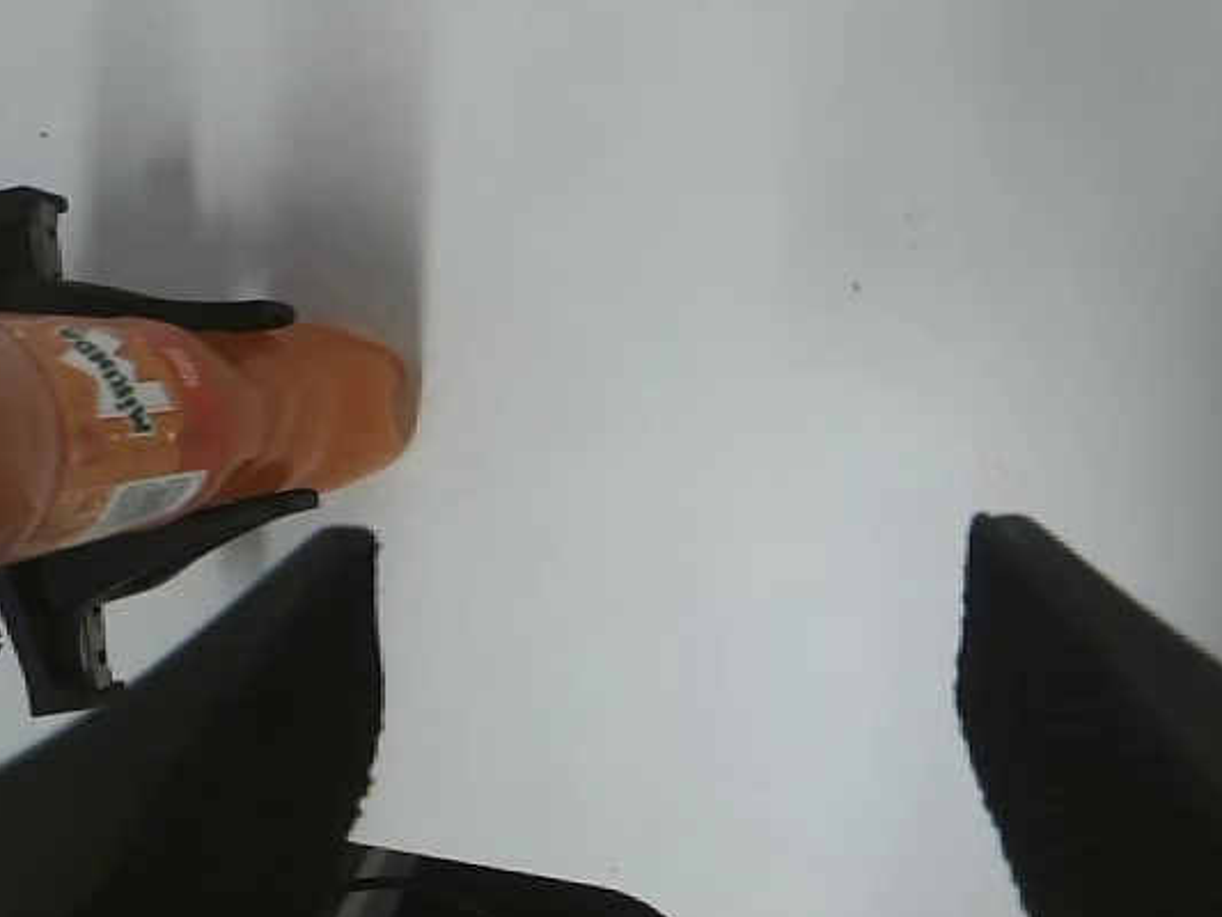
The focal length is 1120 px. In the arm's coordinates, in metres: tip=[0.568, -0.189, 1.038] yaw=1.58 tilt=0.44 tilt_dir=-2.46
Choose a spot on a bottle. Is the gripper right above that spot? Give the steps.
Bottle: at (90, 427)
Going straight down, the gripper lands at: (882, 384)
Error right in the picture ≈ -0.163 m
Error up in the picture ≈ 0.002 m
Picture right, in the arm's axes = (cos(yaw), sin(yaw)) = (cos(1.58), sin(1.58)) = (-0.009, 1.000)
Picture up, in the arm's axes = (-sin(yaw), cos(yaw)) = (-1.000, -0.009)
Move = error right × picture right + error up × picture up = -0.163 × (-0.009, 1.000) + 0.002 × (-1.000, -0.009) = (-0.001, -0.163) m
New position = tip + move = (0.568, -0.189) + (-0.001, -0.163) = (0.567, -0.352) m
Length of the move = √((-0.001)² + (-0.163)²) = 0.163 m
Lined up (within 0.02 m)? 0.163 ≥ 0.02, so no
